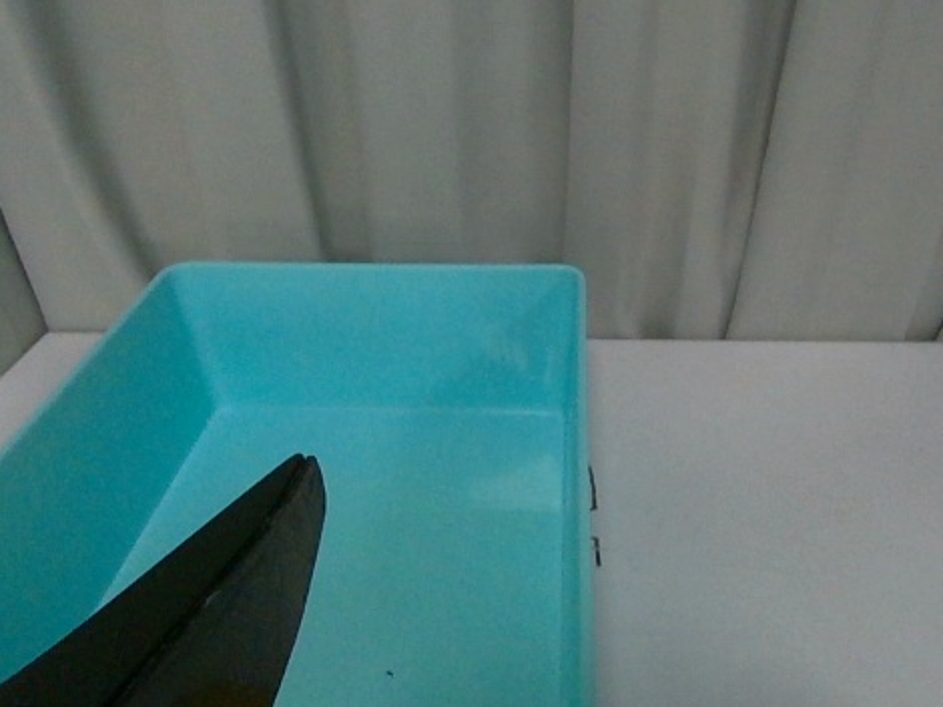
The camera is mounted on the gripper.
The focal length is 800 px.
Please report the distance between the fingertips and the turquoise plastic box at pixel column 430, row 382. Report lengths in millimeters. 408 millimeters
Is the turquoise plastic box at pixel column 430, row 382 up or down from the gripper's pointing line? down
